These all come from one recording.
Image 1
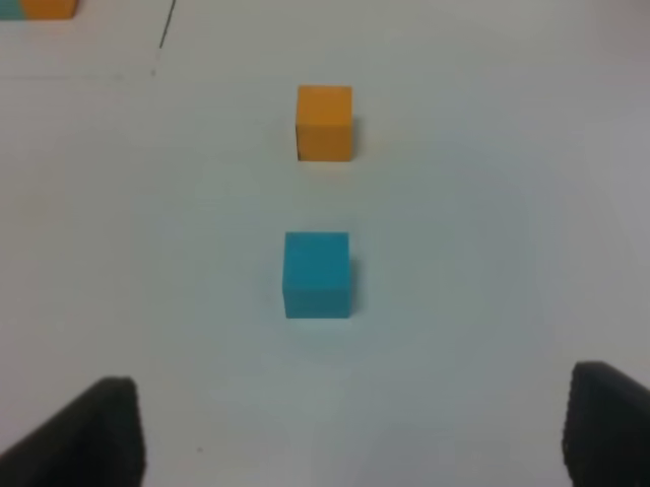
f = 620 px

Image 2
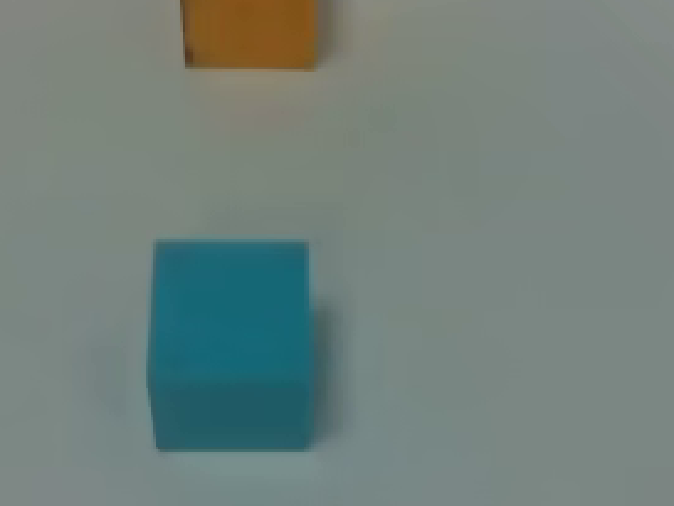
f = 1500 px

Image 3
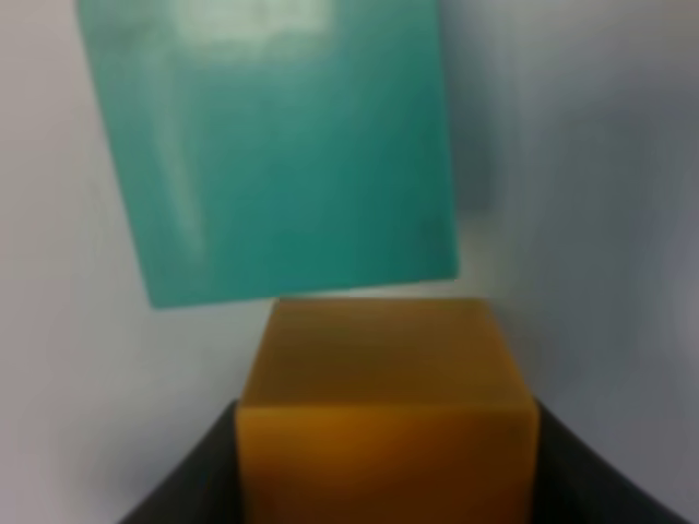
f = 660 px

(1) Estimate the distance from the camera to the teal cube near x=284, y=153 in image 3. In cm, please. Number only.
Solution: 8.8
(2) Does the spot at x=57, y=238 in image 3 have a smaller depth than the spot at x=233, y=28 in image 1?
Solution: Yep.
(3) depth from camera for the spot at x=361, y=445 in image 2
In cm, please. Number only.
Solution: 40.7
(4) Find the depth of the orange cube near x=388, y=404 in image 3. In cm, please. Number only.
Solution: 9.9
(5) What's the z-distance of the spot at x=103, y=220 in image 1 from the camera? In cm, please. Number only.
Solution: 45.2
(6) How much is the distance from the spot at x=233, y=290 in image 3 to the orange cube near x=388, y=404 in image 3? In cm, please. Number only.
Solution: 2.8
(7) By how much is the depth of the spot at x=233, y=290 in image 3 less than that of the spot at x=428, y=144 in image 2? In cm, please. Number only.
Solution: 38.0
